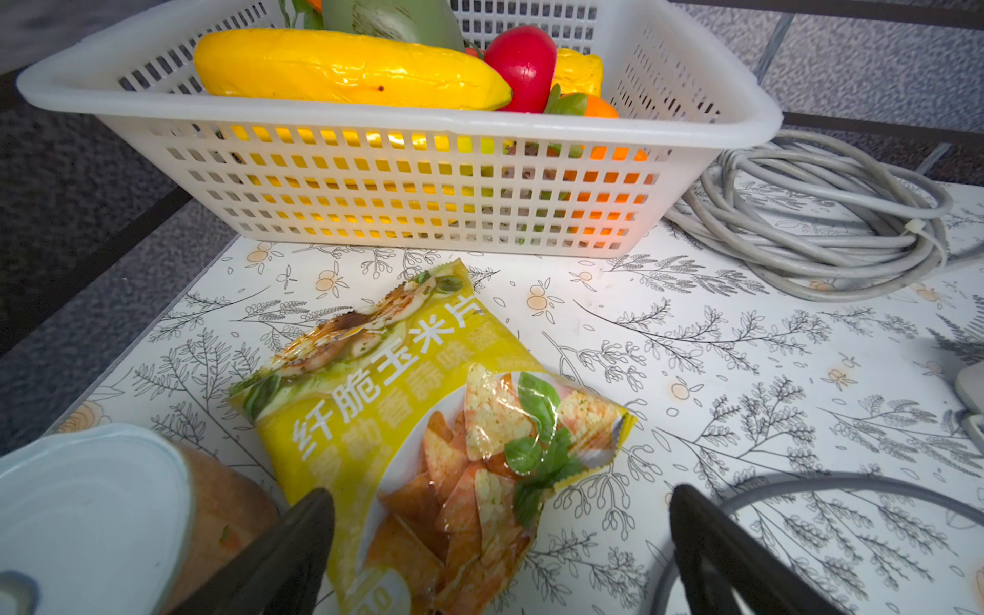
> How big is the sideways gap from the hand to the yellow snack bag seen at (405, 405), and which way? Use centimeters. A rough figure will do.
3 cm left.
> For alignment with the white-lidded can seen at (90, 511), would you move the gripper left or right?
Left.
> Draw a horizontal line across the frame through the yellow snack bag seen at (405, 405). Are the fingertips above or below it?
Below.
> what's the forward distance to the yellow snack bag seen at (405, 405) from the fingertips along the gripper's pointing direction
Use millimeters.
39 mm.
